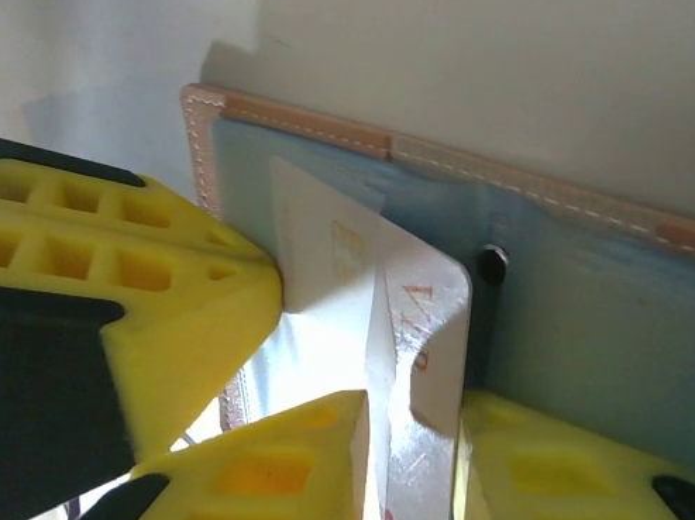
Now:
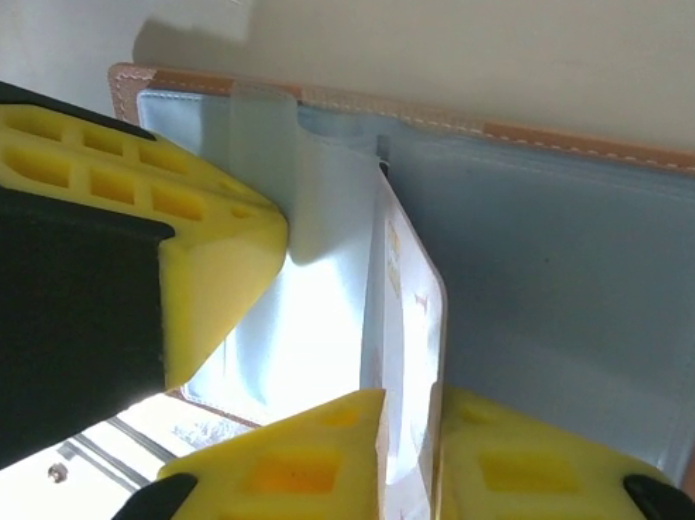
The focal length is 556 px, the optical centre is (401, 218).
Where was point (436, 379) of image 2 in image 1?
moved
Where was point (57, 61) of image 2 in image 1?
[135, 79]
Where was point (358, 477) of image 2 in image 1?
on the gripper
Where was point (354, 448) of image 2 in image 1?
on the gripper
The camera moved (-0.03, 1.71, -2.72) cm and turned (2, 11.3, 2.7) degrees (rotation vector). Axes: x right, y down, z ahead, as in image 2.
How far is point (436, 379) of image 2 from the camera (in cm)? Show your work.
Same point in image 1: it moved, so can't triangulate
Estimated depth ~ 9.0 cm
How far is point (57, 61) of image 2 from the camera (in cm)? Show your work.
Same point in image 1: (135, 79)
Lens distortion: small
With the camera's turn undone = (135, 79) rotated by (-2, -11.3, -2.7) degrees = (-20, 100)
Parallax in x = -20 - 57 = -77 px
Pixels from centre = -20 - 401 = -421 px
Depth = (focal length * move right - pixels from centre * move ahead) / parallax = (556 * (-0.03) - (-421) * (-2.72)) / (-77) = (-16.68 - 1145.12) / (-77) = -1161.8 / (-77) = 15.1 cm
